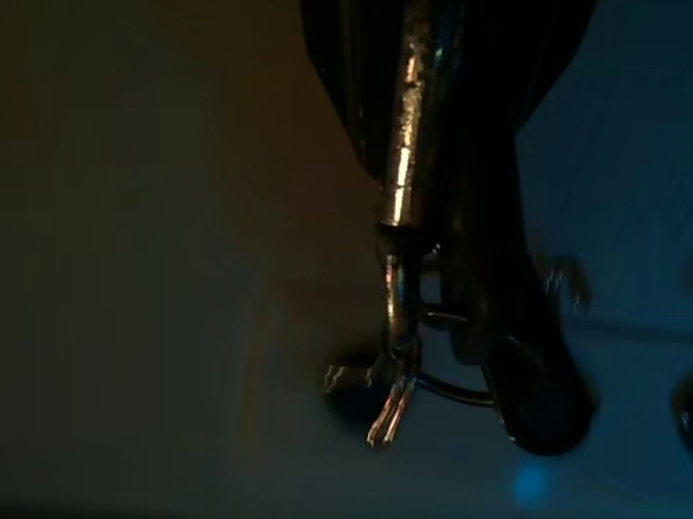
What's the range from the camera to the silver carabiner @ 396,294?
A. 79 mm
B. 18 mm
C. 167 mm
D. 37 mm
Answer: A
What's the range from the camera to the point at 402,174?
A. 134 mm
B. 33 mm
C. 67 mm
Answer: C
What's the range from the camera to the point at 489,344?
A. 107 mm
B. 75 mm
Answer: B
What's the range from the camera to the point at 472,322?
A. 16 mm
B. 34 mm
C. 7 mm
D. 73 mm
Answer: D
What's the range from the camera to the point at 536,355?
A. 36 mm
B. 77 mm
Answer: B
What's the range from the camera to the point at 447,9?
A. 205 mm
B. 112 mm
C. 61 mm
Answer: C
